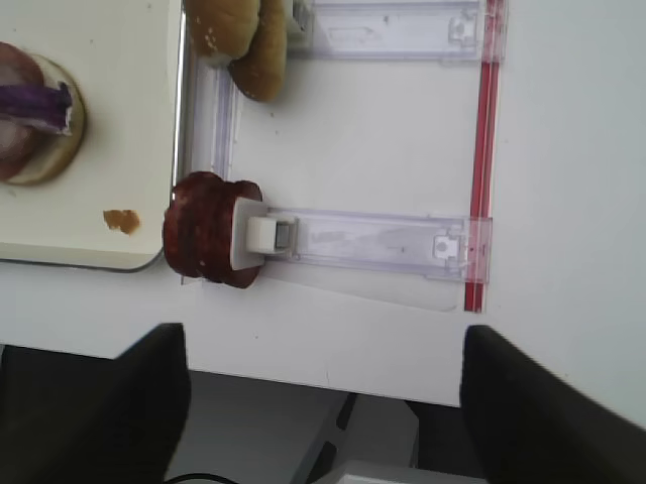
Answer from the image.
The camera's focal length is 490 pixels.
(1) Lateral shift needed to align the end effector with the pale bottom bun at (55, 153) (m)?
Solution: left: 0.176
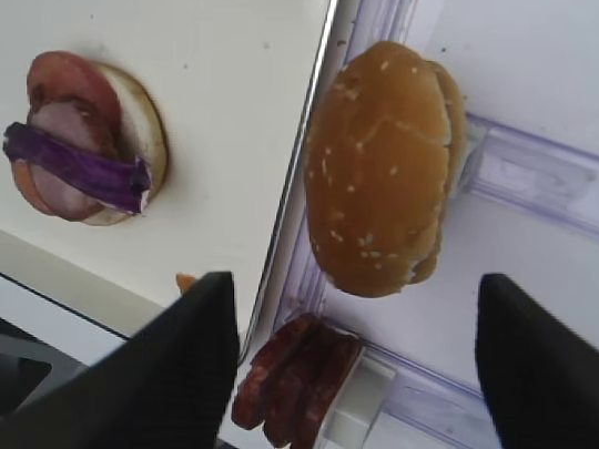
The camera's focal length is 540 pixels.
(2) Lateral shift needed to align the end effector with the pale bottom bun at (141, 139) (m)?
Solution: left: 0.110
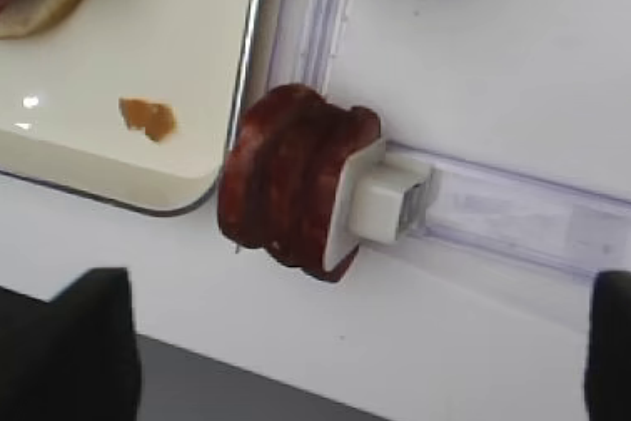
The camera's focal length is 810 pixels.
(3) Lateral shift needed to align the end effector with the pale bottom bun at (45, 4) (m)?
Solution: left: 0.126
